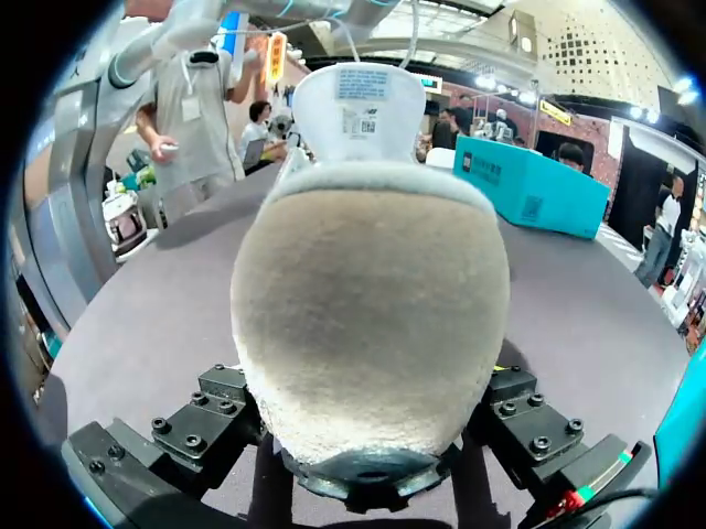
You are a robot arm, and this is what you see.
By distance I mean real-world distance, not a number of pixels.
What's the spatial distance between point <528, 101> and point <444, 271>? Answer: Looks like 261.3 in.
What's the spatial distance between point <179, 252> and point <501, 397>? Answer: Looks like 14.1 in.
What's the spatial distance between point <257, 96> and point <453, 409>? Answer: Looks like 167.7 in.
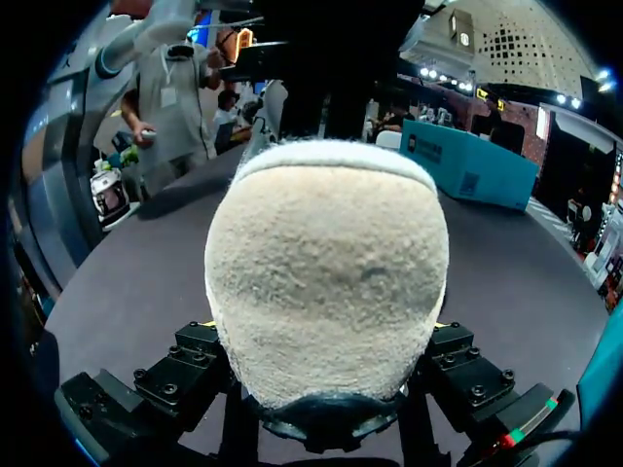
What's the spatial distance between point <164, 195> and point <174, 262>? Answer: Looks like 10.6 in.
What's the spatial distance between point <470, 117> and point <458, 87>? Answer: Looks like 36.9 in.
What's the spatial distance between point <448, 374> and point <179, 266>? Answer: Looks like 9.0 in.
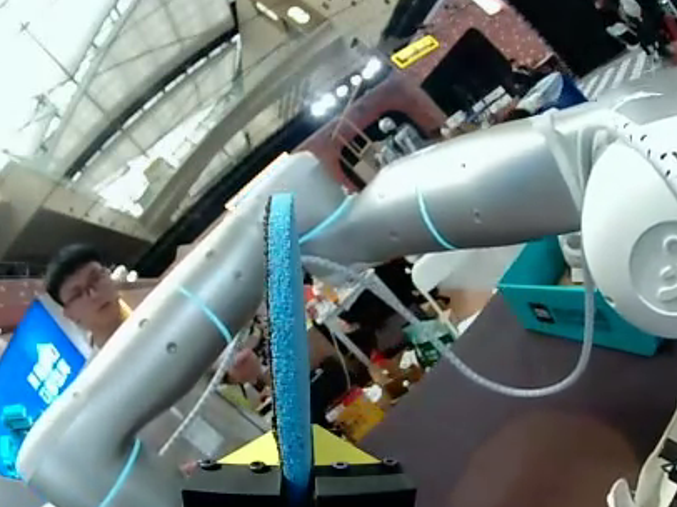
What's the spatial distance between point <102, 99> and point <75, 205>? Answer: Looks like 77.2 in.
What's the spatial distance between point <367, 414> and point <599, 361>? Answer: Looks like 64.9 in.
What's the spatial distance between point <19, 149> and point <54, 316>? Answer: Looks like 195.0 in.
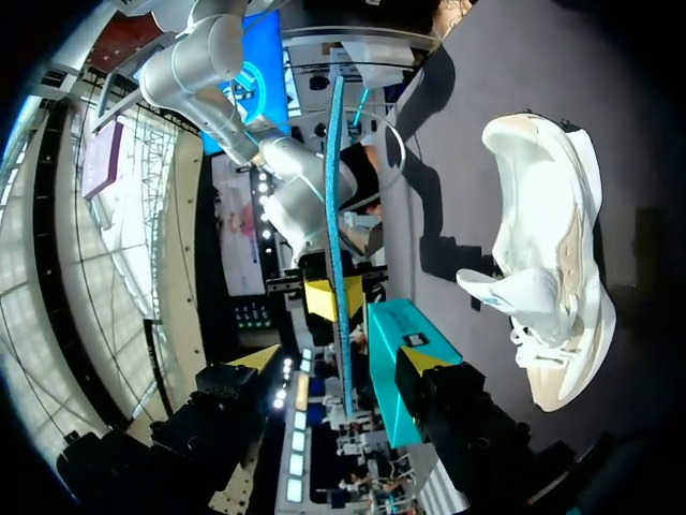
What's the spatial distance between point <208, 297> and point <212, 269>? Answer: Looks like 28.7 in.
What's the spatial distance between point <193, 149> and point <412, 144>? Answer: Looks like 244.6 in.
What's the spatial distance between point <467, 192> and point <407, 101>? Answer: Looks like 13.6 in.
